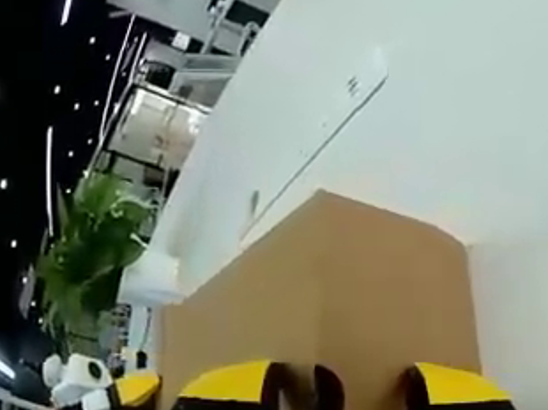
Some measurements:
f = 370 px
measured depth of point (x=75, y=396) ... 30.4 cm
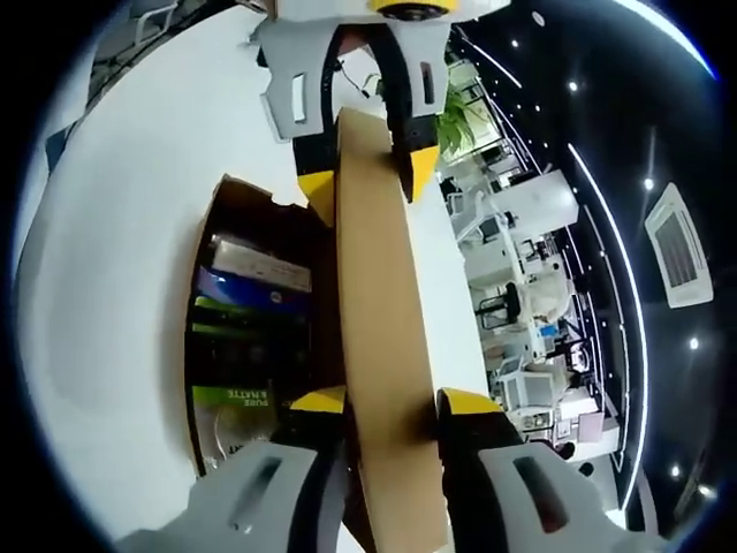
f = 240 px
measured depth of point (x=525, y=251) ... 427.0 cm
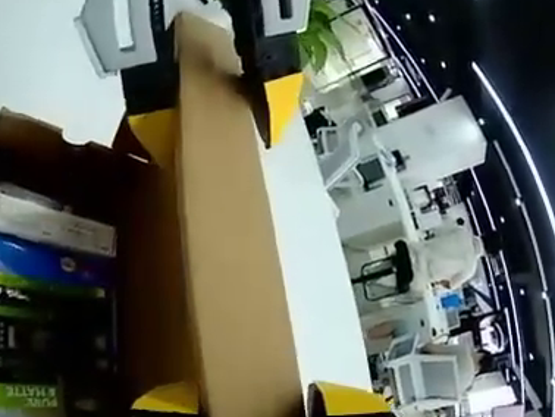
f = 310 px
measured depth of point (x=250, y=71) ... 14.8 cm
